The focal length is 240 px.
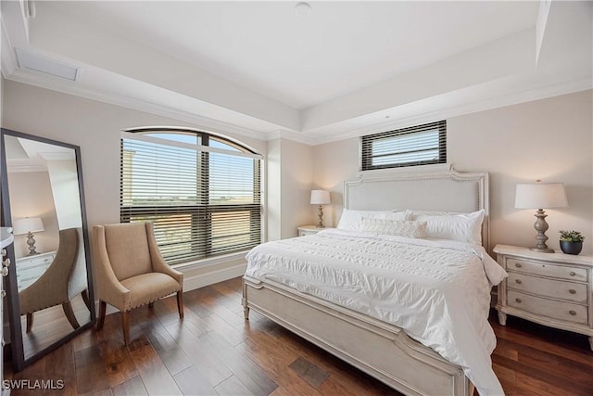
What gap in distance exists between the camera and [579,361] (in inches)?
73.6

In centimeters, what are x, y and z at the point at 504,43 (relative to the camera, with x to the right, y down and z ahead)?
(202, -150, 231)

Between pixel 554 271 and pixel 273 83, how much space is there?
11.7ft

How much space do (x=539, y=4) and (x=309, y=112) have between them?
8.98ft

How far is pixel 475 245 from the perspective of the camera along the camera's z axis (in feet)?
7.85

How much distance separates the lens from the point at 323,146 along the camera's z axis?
15.0 ft

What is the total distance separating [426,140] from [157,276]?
382 centimetres

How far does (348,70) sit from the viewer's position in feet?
9.48

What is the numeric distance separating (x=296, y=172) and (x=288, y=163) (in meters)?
0.26

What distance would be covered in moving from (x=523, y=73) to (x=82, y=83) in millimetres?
4327

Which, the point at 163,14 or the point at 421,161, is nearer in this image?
the point at 163,14

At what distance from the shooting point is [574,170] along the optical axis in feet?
7.97

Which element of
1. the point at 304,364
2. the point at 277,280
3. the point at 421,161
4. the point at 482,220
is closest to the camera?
the point at 304,364

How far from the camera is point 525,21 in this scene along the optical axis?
211 centimetres

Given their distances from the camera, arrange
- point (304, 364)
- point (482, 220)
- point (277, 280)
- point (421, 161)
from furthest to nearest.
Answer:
point (421, 161)
point (482, 220)
point (277, 280)
point (304, 364)

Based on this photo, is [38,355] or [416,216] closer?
[38,355]

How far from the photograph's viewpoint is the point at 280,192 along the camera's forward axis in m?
4.11

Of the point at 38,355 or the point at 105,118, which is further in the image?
the point at 105,118

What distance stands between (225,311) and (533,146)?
390 cm

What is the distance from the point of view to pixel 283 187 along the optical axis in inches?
163

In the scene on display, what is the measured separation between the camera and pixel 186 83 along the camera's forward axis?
106 inches

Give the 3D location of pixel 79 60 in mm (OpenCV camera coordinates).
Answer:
(-1864, -1177, 2045)

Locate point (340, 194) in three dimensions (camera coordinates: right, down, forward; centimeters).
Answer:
(79, -7, 430)
